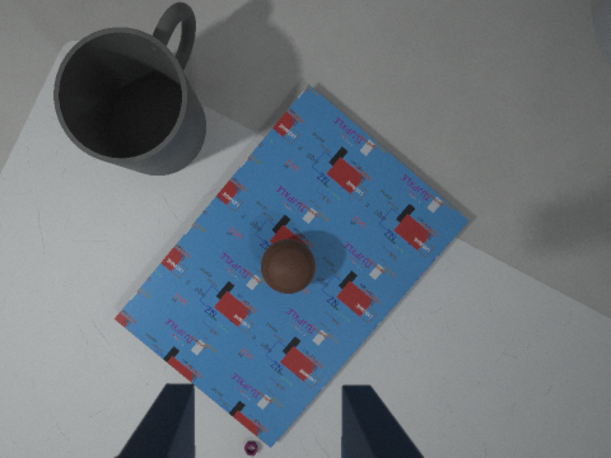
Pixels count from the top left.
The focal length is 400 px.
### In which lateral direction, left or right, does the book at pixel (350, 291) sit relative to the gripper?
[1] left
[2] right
[2] right

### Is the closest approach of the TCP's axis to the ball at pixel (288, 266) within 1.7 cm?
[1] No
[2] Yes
[1] No

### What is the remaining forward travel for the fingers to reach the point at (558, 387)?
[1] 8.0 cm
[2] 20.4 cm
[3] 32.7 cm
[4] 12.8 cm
[2] 20.4 cm

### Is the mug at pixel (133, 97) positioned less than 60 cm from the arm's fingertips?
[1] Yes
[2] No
[1] Yes

